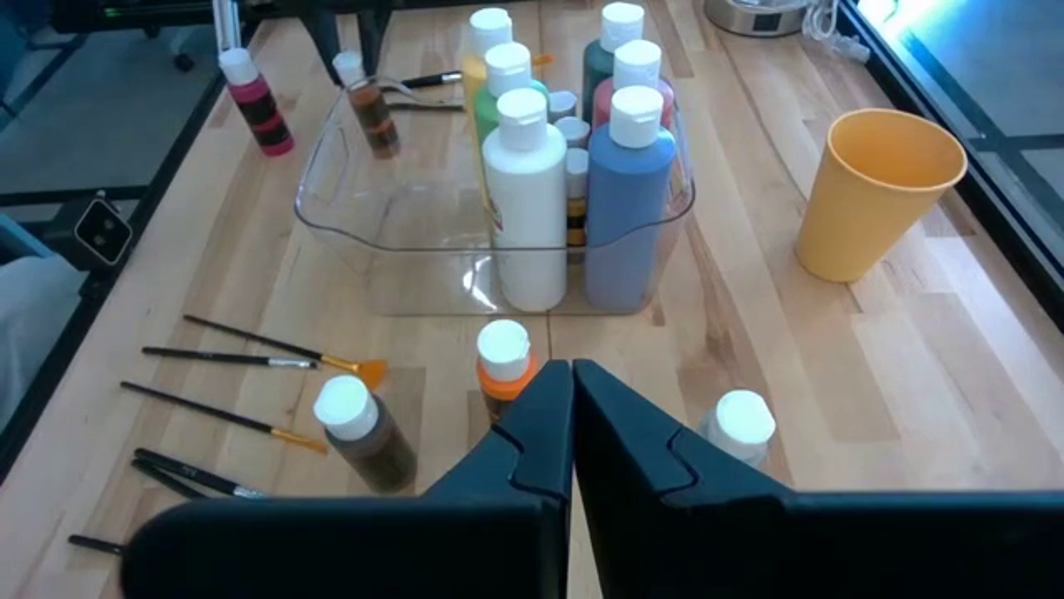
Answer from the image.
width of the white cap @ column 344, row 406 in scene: 3 centimetres
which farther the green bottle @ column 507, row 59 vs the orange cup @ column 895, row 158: the orange cup
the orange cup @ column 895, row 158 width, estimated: 8 centimetres
